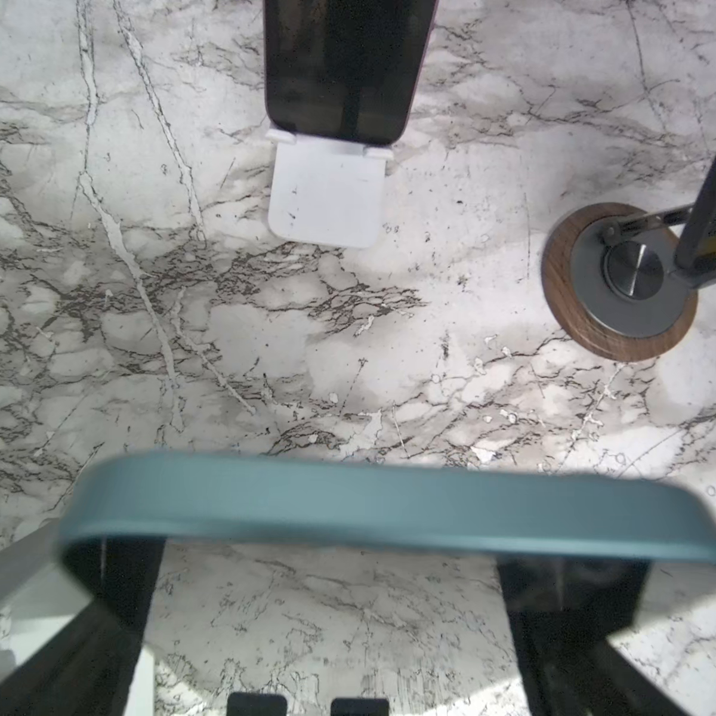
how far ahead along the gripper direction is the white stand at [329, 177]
Measured along the approach axis, the fingertips are short of the white stand at [329, 177] by 19.9 centimetres.

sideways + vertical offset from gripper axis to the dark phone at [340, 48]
To center the dark phone at [340, 48] on the tool axis, the gripper moves 1.0 centimetres to the right and 12.6 centimetres up.

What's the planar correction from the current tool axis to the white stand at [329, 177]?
To line the gripper up with the white stand at [329, 177] in its own frame, it should move 0.6 centimetres to the right and 7.5 centimetres up.

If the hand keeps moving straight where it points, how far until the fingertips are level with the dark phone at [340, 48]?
Only counting the approach direction, the dark phone at [340, 48] is forward of the fingertip plane by 15.3 centimetres.

